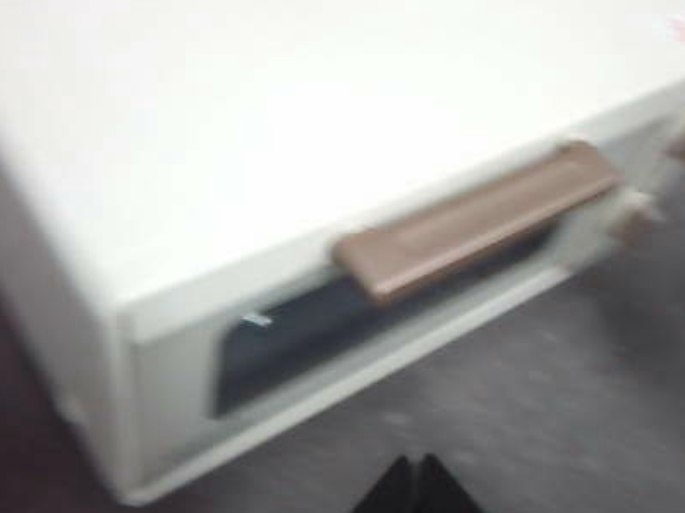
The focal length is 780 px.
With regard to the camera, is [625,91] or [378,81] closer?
[378,81]

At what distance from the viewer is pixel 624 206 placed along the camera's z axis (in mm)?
464

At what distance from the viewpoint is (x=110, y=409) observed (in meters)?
0.290

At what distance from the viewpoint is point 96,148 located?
263mm

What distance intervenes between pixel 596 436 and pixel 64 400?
1.002ft

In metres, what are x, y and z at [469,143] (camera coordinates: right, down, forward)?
(0.049, -0.044, 0.298)

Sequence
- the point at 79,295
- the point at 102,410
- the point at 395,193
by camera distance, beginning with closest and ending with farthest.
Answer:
the point at 79,295, the point at 395,193, the point at 102,410

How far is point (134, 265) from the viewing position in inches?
9.49

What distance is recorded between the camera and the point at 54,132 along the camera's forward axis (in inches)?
10.34

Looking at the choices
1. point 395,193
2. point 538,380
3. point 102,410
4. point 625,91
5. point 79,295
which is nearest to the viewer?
point 79,295

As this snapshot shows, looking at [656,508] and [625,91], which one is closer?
[625,91]

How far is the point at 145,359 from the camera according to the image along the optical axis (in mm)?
273

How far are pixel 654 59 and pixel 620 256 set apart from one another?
0.796 feet

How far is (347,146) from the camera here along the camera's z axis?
284 mm

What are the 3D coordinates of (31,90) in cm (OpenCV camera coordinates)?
(-10.1, -5.4, 27.1)

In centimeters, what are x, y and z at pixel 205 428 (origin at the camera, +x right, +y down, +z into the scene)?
(-6.2, 7.8, 35.7)

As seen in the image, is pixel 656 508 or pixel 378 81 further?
pixel 656 508

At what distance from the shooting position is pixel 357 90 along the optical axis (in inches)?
11.88

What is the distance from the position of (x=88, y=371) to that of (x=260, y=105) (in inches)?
4.51

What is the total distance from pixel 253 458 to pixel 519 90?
0.785ft

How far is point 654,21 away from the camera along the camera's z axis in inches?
14.51

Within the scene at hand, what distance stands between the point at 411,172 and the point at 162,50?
10.0 cm

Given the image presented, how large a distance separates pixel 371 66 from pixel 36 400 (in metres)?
0.252
